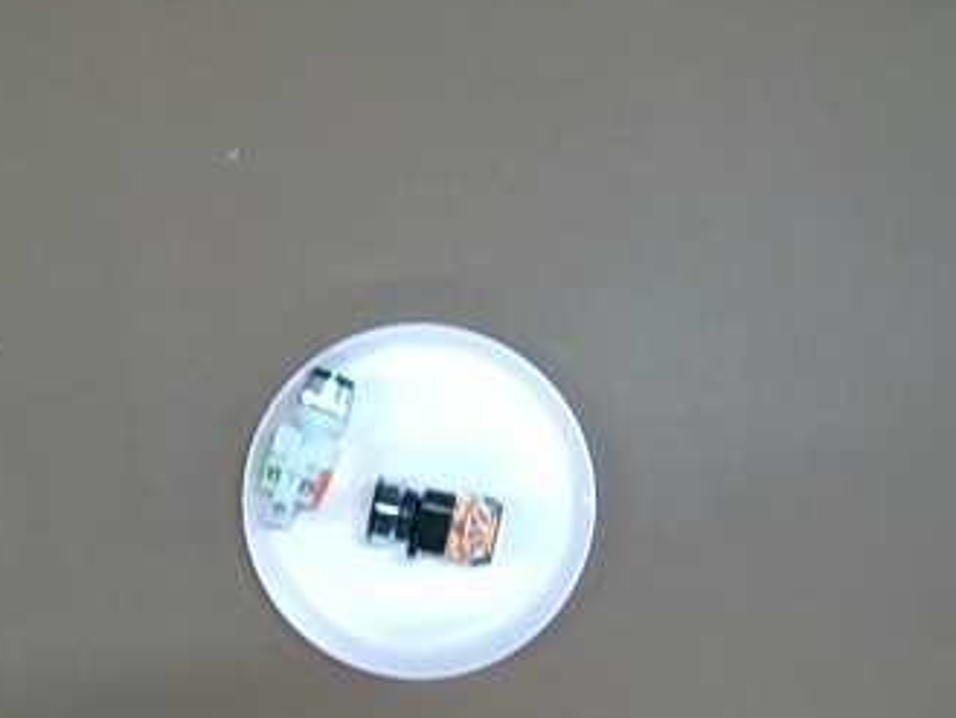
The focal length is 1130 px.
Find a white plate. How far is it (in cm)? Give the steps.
Position in the image: (454, 417)
Edges: (418, 324), (418, 678)
Span in the image = 678 − 324 = 354 px
True span ≈ 18.6 cm
Depth = focal length × true span / span in the image = 1130 × 18.6 / 354 = 59.4 cm
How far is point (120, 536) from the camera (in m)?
0.607
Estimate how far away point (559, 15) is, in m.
0.599
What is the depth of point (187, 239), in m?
0.603
